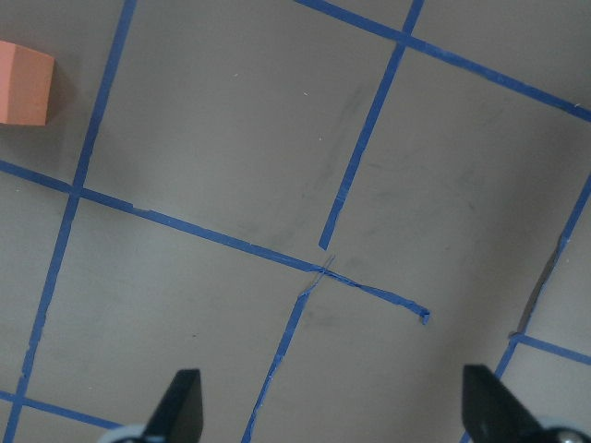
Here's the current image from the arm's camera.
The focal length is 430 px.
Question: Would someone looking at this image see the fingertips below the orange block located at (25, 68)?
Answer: Yes.

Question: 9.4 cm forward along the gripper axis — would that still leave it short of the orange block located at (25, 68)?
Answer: Yes

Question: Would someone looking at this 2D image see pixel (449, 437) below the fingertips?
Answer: Yes.

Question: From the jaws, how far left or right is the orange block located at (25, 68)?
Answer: Close to 0.236 m left.

